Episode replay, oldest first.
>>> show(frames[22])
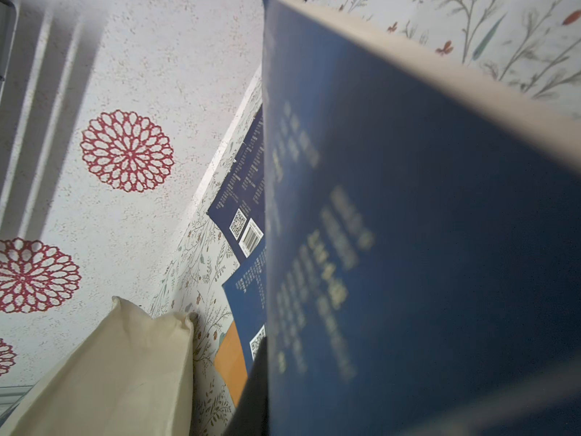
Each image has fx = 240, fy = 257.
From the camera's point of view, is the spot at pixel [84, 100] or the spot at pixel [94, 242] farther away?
the spot at pixel [94, 242]
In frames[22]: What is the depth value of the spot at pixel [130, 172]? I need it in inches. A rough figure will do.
22in
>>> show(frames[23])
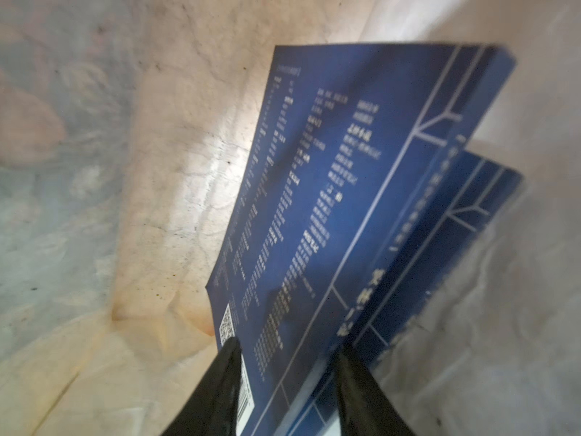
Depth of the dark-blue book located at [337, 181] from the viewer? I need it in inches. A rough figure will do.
3in
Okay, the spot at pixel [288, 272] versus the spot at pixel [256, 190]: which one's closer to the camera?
the spot at pixel [288, 272]
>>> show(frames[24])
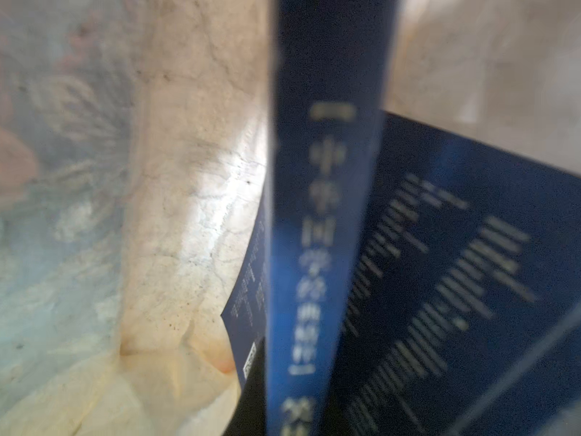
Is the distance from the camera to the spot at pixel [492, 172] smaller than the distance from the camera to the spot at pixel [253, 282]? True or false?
true
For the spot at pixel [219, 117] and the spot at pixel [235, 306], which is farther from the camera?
the spot at pixel [235, 306]
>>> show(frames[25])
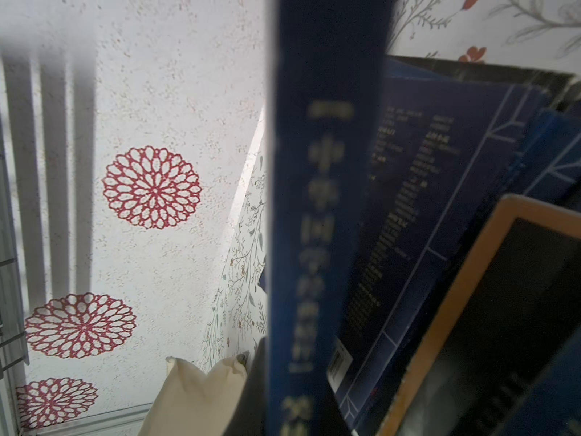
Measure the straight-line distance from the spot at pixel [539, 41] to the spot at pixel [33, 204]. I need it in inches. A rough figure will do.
25in
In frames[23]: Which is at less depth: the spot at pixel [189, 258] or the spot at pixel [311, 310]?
the spot at pixel [311, 310]
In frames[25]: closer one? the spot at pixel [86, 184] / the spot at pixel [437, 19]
the spot at pixel [437, 19]
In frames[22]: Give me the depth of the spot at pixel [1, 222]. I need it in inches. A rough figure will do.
19in
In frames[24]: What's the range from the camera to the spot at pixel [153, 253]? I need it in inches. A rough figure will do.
5in
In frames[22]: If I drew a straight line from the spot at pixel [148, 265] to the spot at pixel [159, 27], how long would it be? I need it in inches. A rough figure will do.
21in
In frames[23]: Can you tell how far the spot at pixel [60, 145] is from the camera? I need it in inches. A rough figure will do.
4in
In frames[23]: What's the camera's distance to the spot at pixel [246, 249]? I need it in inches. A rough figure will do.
5in
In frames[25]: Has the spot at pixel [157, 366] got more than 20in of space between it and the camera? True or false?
true
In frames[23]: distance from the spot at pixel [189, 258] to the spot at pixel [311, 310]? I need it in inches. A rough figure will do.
5in
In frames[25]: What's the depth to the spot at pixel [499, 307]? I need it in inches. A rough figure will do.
3in
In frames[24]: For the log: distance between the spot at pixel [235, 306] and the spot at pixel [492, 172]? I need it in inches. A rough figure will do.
6in
